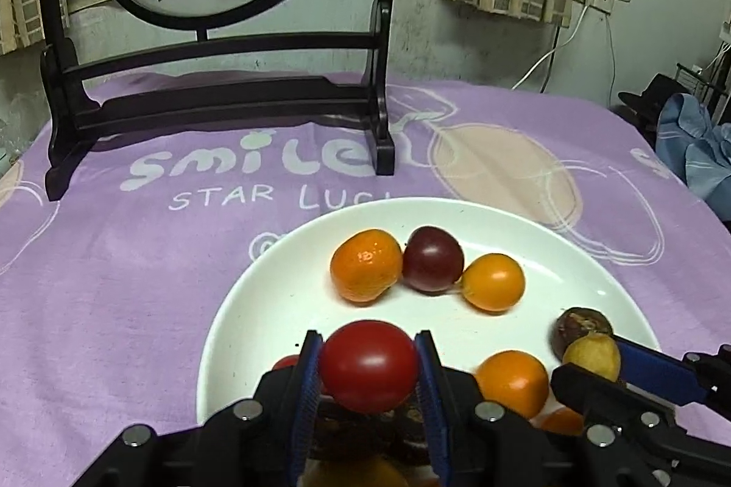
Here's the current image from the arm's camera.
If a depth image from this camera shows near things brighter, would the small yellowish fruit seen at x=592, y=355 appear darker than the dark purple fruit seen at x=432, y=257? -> no
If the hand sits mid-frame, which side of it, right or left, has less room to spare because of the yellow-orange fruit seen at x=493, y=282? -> right
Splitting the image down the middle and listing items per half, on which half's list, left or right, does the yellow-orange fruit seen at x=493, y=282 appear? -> right
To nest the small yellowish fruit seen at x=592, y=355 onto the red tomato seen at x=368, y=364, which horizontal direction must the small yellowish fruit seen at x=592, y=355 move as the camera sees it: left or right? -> left
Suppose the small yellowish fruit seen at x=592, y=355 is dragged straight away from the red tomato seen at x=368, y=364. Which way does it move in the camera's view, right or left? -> right
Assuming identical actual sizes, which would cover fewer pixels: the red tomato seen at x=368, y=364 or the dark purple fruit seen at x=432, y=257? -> the dark purple fruit
